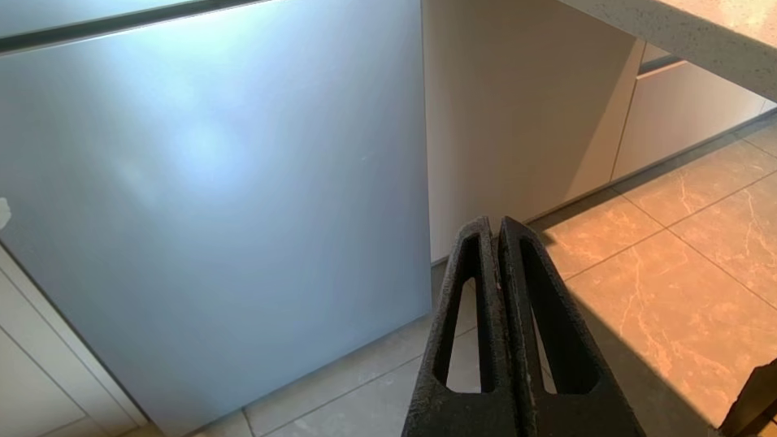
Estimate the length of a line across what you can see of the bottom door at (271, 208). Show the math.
Actual size ≈ 60.6 cm
Edges: (19, 260), (426, 177)
Size in the image = √((426 − 19)² + (260 − 177)²) = 415 px
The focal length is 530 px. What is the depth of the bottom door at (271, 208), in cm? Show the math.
Depth = focal length × actual size ÷ size in the image = 530 × 60.6 ÷ 415 = 77.4 cm
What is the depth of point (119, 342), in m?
0.831
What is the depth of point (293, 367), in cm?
109.6
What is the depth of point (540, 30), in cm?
101.9
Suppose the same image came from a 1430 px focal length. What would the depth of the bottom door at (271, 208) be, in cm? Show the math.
Depth = focal length × actual size ÷ size in the image = 1430 × 60.6 ÷ 415 = 208.8 cm
